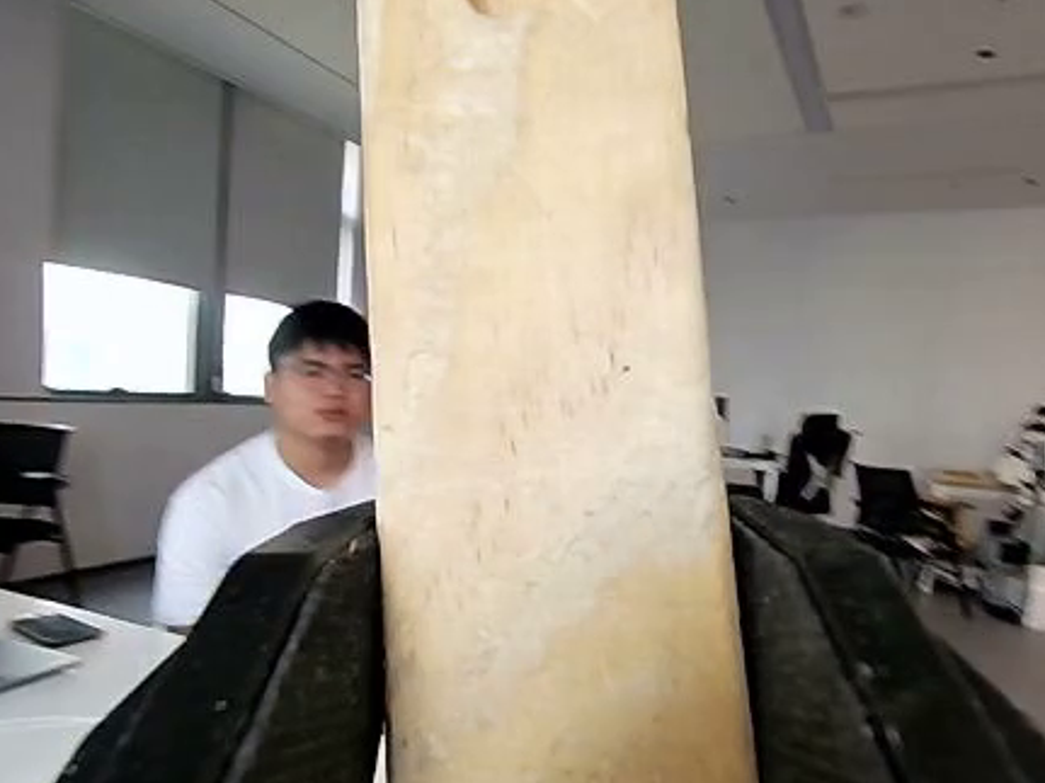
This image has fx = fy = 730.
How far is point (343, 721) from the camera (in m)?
0.07
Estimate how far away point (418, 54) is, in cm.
8.3
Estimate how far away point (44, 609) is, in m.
1.11
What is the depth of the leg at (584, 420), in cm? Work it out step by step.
True size ≈ 3.6 cm
Edges: (376, 428), (711, 416)
Apparent size = sqrt((711 - 376)^2 + (428 - 416)^2) = 335 px
Depth = focal length * true size / apparent size = 730 * 3.6 / 335 = 7.8 cm
